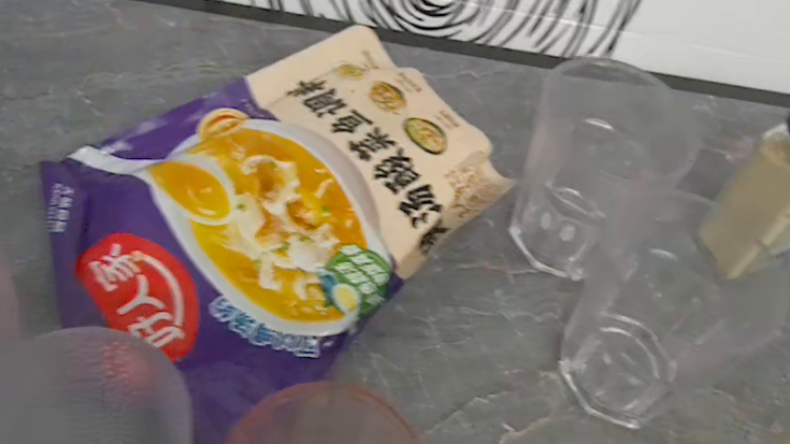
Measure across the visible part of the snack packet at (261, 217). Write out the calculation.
Actual span ≈ 15.7 cm
Endpoints: (159, 117), (365, 319)
Apparent span = √((365 - 159)² + (319 - 117)²) = 289 px
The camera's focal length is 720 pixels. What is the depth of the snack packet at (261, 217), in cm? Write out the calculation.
Depth = focal length · actual span / apparent span = 720 · 15.7 / 289 = 39.1 cm
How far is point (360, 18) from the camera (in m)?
0.534
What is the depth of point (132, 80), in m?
0.430
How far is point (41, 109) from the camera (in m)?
0.403
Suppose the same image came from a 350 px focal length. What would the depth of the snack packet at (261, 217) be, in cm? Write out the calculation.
Depth = focal length · actual span / apparent span = 350 · 15.7 / 289 = 19.0 cm
